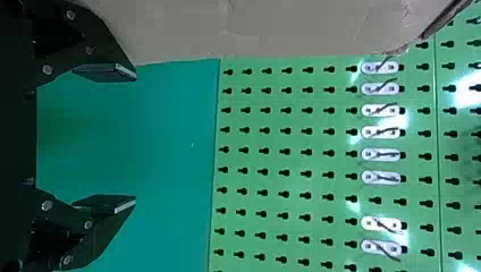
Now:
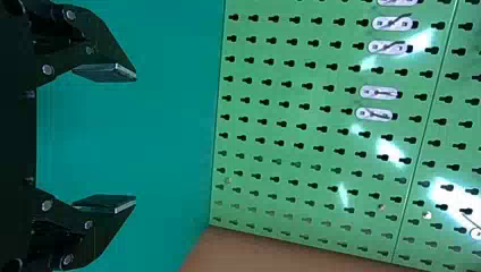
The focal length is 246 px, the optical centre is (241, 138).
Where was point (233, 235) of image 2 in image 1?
out of view
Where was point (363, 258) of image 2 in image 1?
out of view
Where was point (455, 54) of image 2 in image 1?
[450, 184]
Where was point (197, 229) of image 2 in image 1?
out of view
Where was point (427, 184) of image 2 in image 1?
out of view
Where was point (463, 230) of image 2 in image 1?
out of view
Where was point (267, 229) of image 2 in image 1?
out of view
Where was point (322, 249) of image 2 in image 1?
out of view
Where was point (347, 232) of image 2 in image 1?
out of view
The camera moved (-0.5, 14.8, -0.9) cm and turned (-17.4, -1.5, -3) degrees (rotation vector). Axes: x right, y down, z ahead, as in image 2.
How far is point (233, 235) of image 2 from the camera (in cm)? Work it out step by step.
Match in image 1: out of view, so can't triangulate
Depth by eye ≈ 74.1 cm
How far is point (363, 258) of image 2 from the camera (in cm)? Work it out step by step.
Match in image 1: out of view, so can't triangulate
Depth by eye ≈ 68.8 cm
